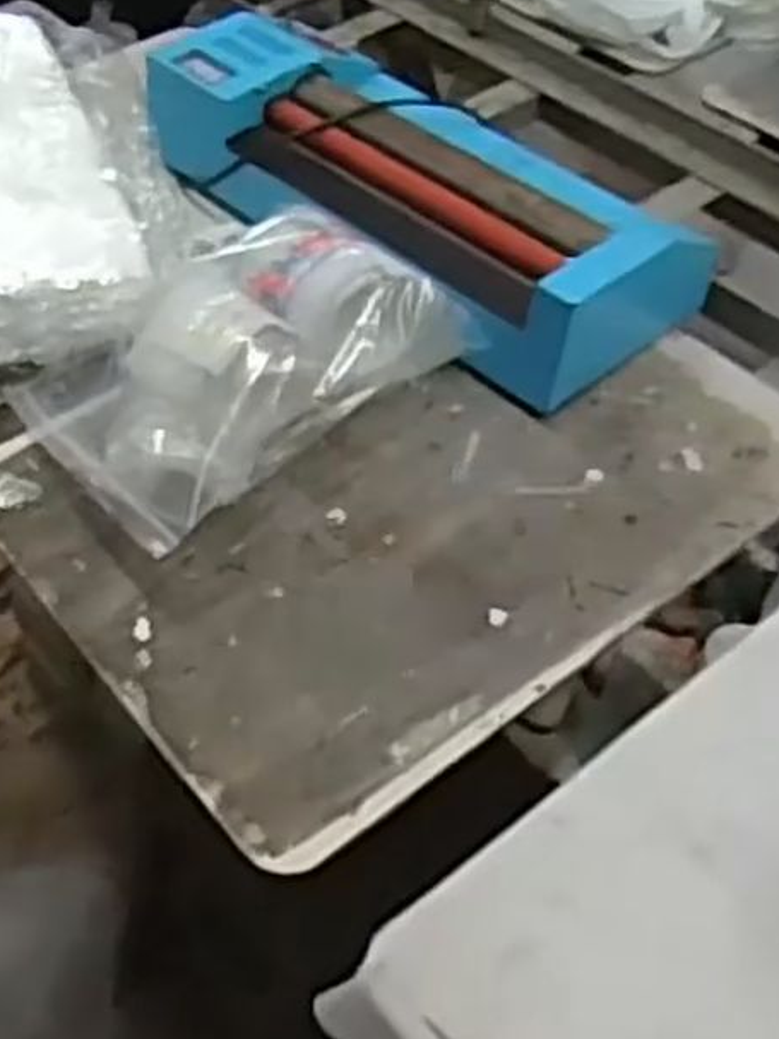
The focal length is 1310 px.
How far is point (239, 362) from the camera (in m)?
0.968
